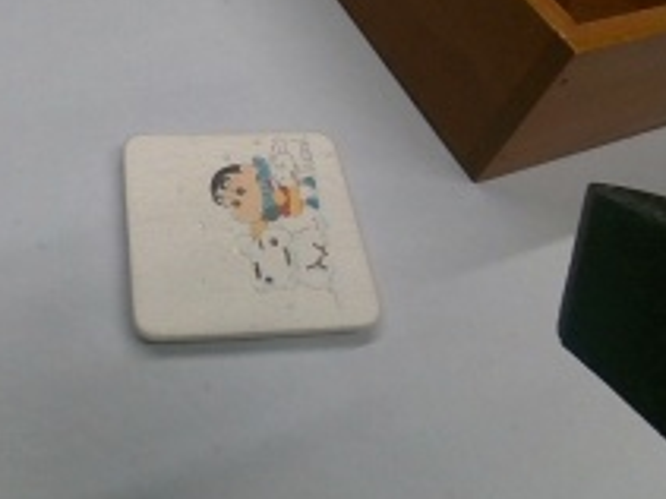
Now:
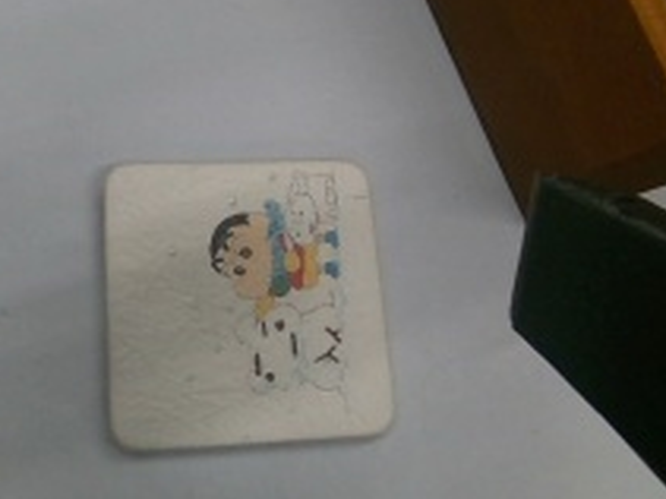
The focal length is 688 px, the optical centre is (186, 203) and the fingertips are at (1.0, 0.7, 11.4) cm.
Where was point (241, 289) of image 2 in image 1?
[238, 216]
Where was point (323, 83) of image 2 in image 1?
[291, 89]
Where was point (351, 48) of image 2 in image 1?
[311, 67]
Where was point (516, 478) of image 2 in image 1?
[501, 371]
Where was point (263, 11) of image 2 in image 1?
[239, 44]
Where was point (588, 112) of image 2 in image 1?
[489, 57]
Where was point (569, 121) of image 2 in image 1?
[479, 72]
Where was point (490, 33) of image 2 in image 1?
[412, 37]
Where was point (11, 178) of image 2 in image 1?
[45, 150]
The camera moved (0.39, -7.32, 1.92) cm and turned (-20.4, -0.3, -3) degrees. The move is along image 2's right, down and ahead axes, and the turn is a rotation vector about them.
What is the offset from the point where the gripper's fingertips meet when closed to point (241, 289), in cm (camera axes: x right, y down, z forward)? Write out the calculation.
Match in image 1: (238, 216)
Lens distortion: small
Without the rotation = (238, 216) rotated by (20.4, 0.3, 3) degrees = (251, -35)
Parallax in y = -35 - 289 = -324 px
Pixels from centre = -35 - 203 = -238 px
Depth = (focal length * move down - pixels from centre * move ahead) / parallax = (688 * (-7.32) - (-238) * 1.92) / (-324) = (-5036.16 - (-456.96)) / (-324) = -4579.2 / (-324) = 14.1 cm
Right of the camera = (x - centre x) * depth / focal length = (241 - 186) * 14.1 / 688 = 1.1 cm
Down from the camera = (y - centre y) * depth / focal length = (289 - 203) * 14.1 / 688 = 1.8 cm
From the fingertips = (right, down, depth) - fingertips = (1.1, 1.8, 14.1) - (1.0, 0.7, 11.4) = (0.1, 1.1, 2.7) cm
Between the fingers? no
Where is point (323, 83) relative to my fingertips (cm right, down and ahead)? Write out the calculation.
Match in image 1: (291, 89)
Lens distortion: small
Without the rotation = (291, 89) rotated by (20.4, 0.3, 3) degrees = (323, -184)
Parallax in y = -184 - 83 = -267 px
Pixels from centre = -184 - 203 = -387 px
Depth = (focal length * move down - pixels from centre * move ahead) / parallax = (688 * (-7.32) - (-387) * 1.92) / (-267) = (-5036.16 - (-743.04)) / (-267) = -4293.12 / (-267) = 16.1 cm
Right of the camera = (x - centre x) * depth / focal length = (323 - 186) * 16.1 / 688 = 3.2 cm
Down from the camera = (y - centre y) * depth / focal length = (83 - 203) * 16.1 / 688 = -2.8 cm
From the fingertips = (right, down, depth) - fingertips = (3.2, -2.8, 16.1) - (1.0, 0.7, 11.4) = (2.2, -3.5, 4.7) cm
Between the fingers? no
